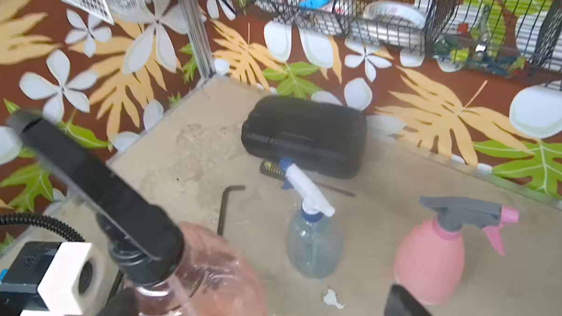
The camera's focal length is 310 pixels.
Pushed sideways the long way to the frame's border, which border does the black spray nozzle @ <145, 236> hit, right or left?
=> right
Swiping on a touchscreen showing this image from the black spray nozzle @ <145, 236> straight over to the pink bottle @ <429, 261>, would the swipe go right or left?
=> right
Assuming the black spray nozzle @ <145, 236> and the pink bottle @ <429, 261> were identical in real size, which would cover fewer pixels, the pink bottle @ <429, 261> or the black spray nozzle @ <145, 236>?
=> the pink bottle
